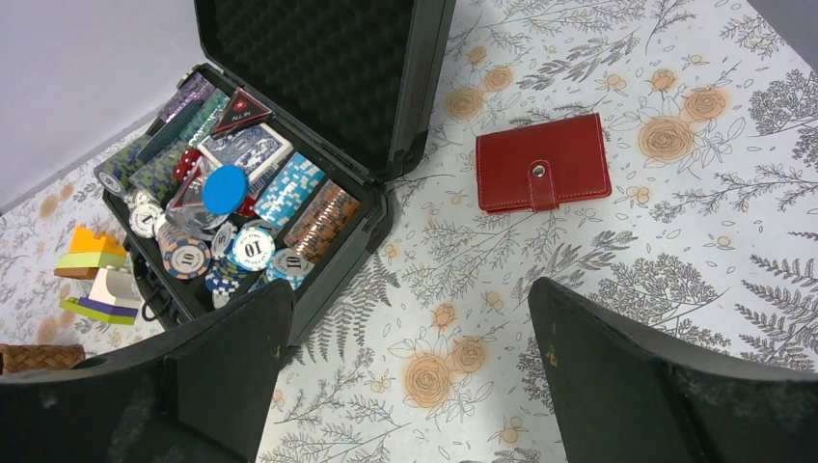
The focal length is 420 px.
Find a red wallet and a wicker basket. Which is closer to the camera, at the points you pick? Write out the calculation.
Red wallet: at (540, 161), depth ~ 34.3 cm
Wicker basket: at (21, 357), depth ~ 45.3 cm
Comparison: 34.3 < 45.3
Answer: red wallet
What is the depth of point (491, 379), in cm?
33.5
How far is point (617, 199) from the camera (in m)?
0.338
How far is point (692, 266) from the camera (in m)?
0.306
